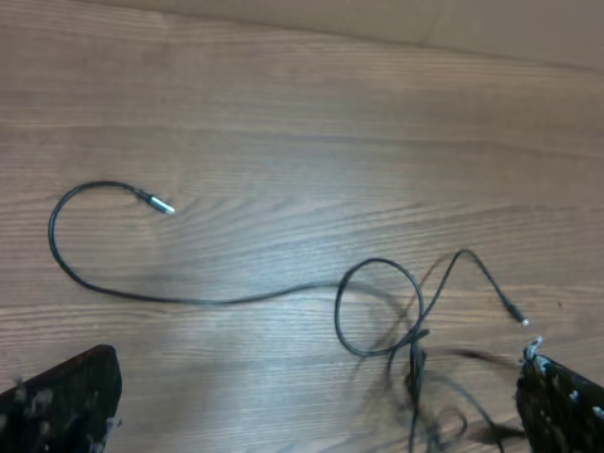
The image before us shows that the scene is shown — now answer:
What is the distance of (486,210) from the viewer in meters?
0.580

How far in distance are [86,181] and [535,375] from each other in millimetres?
499

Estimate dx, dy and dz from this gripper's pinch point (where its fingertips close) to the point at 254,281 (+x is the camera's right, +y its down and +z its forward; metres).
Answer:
(-0.059, 0.031, 0.394)

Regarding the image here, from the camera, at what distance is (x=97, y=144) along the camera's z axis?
1.612 ft

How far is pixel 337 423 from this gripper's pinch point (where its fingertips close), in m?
0.424

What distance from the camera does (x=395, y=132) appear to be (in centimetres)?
58.0

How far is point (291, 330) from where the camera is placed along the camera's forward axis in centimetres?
48.5

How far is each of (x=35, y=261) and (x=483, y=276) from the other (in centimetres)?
54.7

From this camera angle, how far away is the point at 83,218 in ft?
1.536

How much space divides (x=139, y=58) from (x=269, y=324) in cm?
37.1

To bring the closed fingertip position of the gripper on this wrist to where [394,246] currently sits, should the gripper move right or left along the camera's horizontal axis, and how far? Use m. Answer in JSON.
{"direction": "right", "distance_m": 0.119}

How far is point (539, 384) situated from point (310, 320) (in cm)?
41.7

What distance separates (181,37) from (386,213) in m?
0.358

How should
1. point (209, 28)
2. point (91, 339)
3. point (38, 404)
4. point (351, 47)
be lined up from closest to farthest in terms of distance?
point (38, 404) < point (91, 339) < point (209, 28) < point (351, 47)

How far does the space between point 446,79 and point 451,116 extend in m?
0.063

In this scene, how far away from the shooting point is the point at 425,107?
60.1 cm

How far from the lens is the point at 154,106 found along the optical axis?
1.695ft

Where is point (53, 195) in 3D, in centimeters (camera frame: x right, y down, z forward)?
(-27.5, -3.4, 46.8)

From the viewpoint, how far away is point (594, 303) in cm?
58.1

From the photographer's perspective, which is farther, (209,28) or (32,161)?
(209,28)

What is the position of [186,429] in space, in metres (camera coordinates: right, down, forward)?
(-0.121, 0.216, 0.439)

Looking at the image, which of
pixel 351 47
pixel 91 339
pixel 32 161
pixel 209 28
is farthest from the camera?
pixel 351 47

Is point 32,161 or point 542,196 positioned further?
point 542,196

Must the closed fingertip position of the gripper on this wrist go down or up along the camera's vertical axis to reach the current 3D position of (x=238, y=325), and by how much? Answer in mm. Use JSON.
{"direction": "down", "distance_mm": 80}

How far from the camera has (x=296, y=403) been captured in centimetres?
46.7

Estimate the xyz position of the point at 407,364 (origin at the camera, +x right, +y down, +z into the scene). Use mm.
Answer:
(132, 172, 503)
